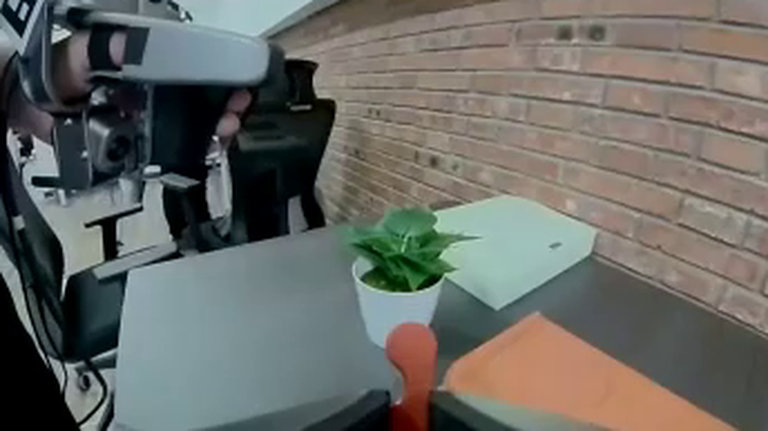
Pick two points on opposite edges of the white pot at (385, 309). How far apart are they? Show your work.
Physical span: about 8.6 cm
Edge pixels: (357, 298), (428, 319)
Span in the image = sqrt((428 - 357)^2 + (319 - 298)^2) = 74 px
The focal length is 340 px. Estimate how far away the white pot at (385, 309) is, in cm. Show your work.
Depth = focal length * physical span / span in the image = 340 * 8.6 / 74 = 39.5 cm
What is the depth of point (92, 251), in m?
1.993
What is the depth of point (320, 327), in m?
0.446
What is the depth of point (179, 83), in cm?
15.3
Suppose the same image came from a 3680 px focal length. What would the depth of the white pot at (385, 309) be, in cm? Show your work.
Depth = focal length * physical span / span in the image = 3680 * 8.6 / 74 = 427.7 cm
